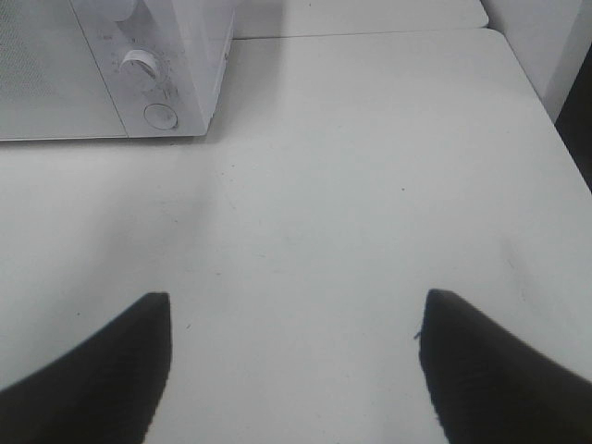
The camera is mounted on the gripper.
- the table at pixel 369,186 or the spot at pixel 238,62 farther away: The spot at pixel 238,62
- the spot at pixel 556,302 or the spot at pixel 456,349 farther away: The spot at pixel 556,302
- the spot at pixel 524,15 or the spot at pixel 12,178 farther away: The spot at pixel 524,15
